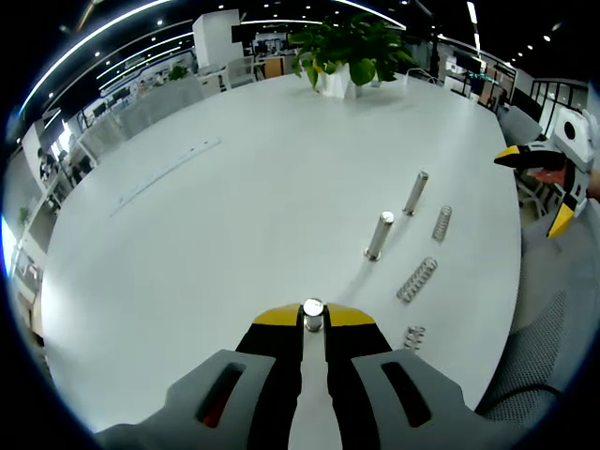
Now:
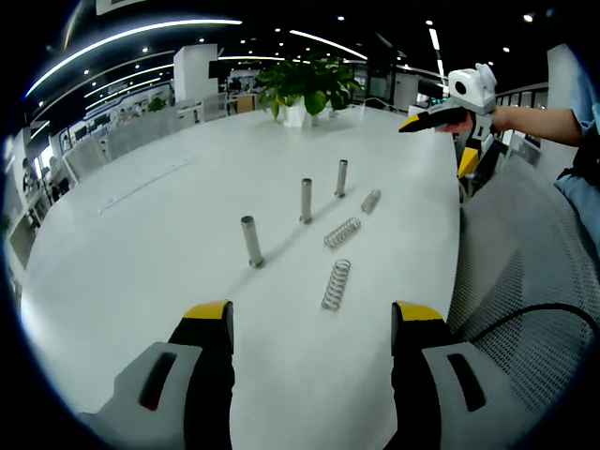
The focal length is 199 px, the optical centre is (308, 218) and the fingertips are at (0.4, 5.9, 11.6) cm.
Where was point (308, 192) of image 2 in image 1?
[385, 228]
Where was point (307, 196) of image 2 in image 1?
[381, 233]
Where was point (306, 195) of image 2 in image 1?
[380, 233]
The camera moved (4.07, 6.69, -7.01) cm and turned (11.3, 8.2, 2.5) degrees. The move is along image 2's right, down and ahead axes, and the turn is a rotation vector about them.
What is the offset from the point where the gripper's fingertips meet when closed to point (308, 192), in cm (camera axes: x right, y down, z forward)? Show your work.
Match in image 1: (385, 228)
Lens distortion: small
With the camera's turn undone = (385, 228) rotated by (-11.3, -8.2, -2.5) degrees = (357, 264)
Shift in y = 264 - 192 = 72 px
Pixels from centre = 264 - 218 = 46 px
Depth = (focal length × move down - pixels from centre × move ahead) / shift = (199 × 6.69 - 46 × (-7.01)) / 72 = (1331.31 - (-322.46)) / 72 = 1653.77 / 72 = 23.0 cm
Right of the camera = (x - centre x) × depth / focal length = (308 - 308) × 23.0 / 199 = 0.0 cm
Down from the camera = (y - centre y) × depth / focal length = (192 - 218) × 23.0 / 199 = -3.0 cm
From the fingertips = (right, down, depth) - fingertips = (0.0, -3.0, 23.0) - (0.4, 5.9, 11.6) = (-0.4, -8.9, 11.4) cm
Would the fingertips close on that exact spot? no
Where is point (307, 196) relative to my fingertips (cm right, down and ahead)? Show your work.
Match in image 1: (381, 233)
Lens distortion: small
With the camera's turn undone = (381, 233) rotated by (-11.3, -8.2, -2.5) degrees = (353, 270)
Shift in y = 270 - 196 = 74 px
Pixels from centre = 270 - 218 = 52 px
Depth = (focal length × move down - pixels from centre × move ahead) / shift = (199 × 6.69 - 52 × (-7.01)) / 74 = (1331.31 - (-364.52)) / 74 = 1695.83 / 74 = 22.9 cm
Right of the camera = (x - centre x) × depth / focal length = (307 - 308) × 22.9 / 199 = -0.1 cm
Down from the camera = (y - centre y) × depth / focal length = (196 - 218) × 22.9 / 199 = -2.5 cm
From the fingertips = (right, down, depth) - fingertips = (-0.1, -2.5, 22.9) - (0.4, 5.9, 11.6) = (-0.5, -8.4, 11.3) cm
Would the fingertips close on that exact spot? no
